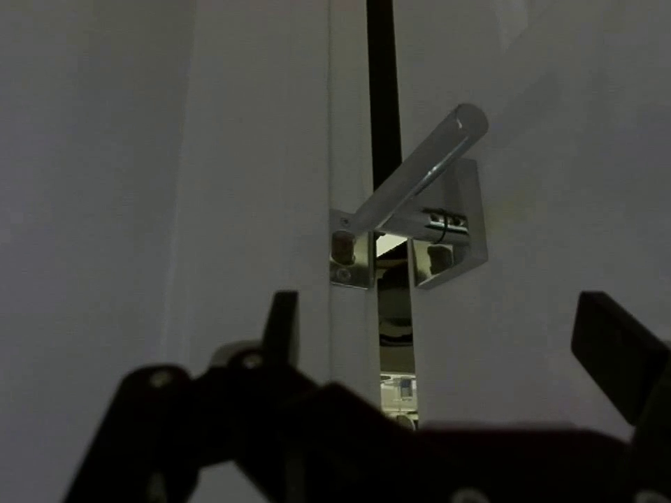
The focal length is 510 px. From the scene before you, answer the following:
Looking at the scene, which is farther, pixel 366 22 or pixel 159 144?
pixel 366 22

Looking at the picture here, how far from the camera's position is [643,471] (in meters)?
0.074

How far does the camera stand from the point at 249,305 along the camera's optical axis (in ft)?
1.061

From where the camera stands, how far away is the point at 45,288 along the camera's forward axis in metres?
0.291

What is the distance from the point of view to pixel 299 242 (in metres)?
0.349

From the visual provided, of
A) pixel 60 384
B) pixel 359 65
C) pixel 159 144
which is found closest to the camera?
pixel 60 384

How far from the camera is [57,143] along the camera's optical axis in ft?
1.059

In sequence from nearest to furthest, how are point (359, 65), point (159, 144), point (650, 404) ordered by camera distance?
point (650, 404) < point (159, 144) < point (359, 65)

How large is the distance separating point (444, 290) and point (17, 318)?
25.5 cm

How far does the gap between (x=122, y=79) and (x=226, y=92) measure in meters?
0.069

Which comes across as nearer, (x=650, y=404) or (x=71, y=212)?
(x=650, y=404)

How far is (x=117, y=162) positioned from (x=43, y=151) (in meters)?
0.042

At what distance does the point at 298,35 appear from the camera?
41.0 cm

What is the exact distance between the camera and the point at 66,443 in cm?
26.8

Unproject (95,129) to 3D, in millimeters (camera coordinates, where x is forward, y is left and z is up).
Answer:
(333, 155, 79)

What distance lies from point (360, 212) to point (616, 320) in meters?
0.195

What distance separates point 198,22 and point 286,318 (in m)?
0.325

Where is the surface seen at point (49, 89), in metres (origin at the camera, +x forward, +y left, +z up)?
(0.333, 0.185, 0.105)

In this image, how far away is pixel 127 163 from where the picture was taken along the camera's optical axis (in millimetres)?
331

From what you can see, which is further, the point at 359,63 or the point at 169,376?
the point at 359,63

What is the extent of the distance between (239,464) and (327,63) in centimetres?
36.0

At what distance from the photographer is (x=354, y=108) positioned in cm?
42.1

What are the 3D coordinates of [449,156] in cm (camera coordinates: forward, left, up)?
(25.0, -5.5, 4.6)
